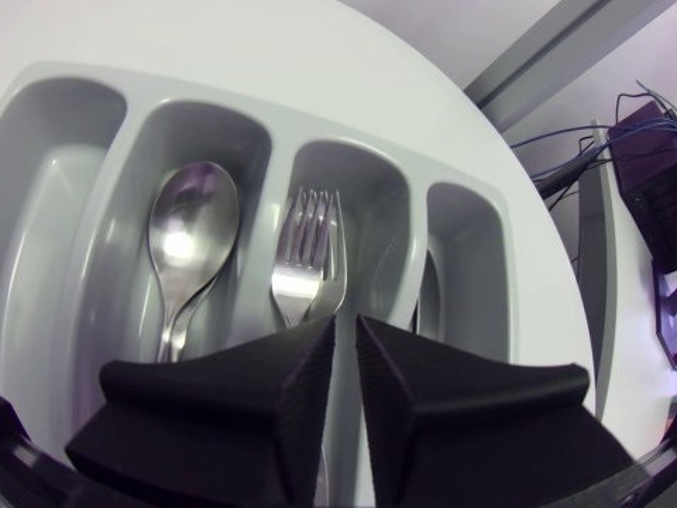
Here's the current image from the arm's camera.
So how far away from us is the point at (412,58) in this picture?
a. 14.4 cm
b. 28.4 cm
c. 55.9 cm
b.
So how far away from us is the point at (594,315) in this picture?
a. 13.5 cm
b. 23.2 cm
c. 7.8 cm
d. 40.1 cm
d.
So how far away from us is the point at (485,346) in this picture?
a. 30.4 cm
b. 15.6 cm
b.
So how far away from us is the point at (529,99) in this picture?
a. 27.6 cm
b. 103.2 cm
c. 53.3 cm
a.
